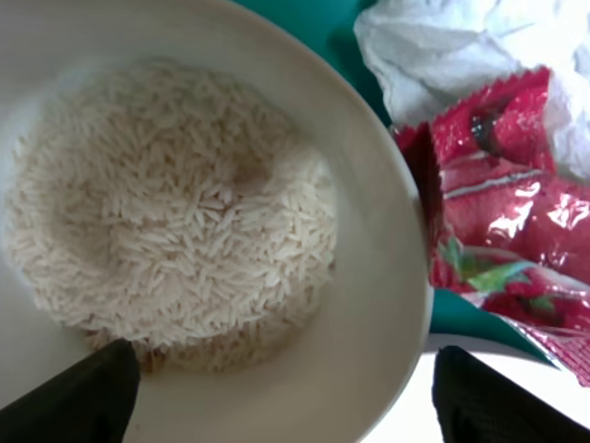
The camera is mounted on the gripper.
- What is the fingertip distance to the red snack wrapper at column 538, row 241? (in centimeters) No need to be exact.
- 6 cm.
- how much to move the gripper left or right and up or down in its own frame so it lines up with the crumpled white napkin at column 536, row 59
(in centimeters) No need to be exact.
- 5 cm right / 6 cm up.
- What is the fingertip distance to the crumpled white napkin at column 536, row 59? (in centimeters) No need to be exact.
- 8 cm.
